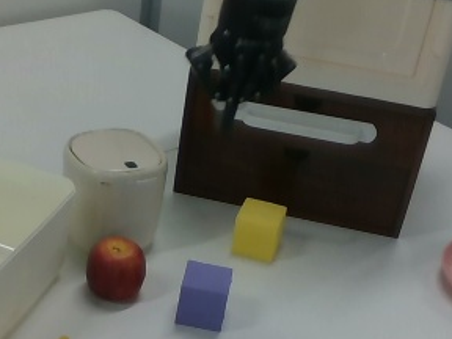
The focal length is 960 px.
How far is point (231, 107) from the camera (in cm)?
106.5
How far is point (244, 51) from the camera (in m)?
1.016
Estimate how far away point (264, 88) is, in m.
1.058
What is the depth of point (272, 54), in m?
1.030
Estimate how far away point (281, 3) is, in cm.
95.9
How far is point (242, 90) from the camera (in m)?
1.050
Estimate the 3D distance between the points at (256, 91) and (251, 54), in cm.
5.1
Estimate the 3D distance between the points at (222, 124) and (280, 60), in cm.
9.5
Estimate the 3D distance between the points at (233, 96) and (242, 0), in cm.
12.3
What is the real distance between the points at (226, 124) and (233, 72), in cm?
7.5
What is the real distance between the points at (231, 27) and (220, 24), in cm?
1.8
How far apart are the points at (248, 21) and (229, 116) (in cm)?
13.3
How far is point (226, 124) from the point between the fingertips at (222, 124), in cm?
1.1
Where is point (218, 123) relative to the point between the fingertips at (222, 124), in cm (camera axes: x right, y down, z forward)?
-0.5, 0.0, -1.2
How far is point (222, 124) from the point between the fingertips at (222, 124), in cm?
1.4
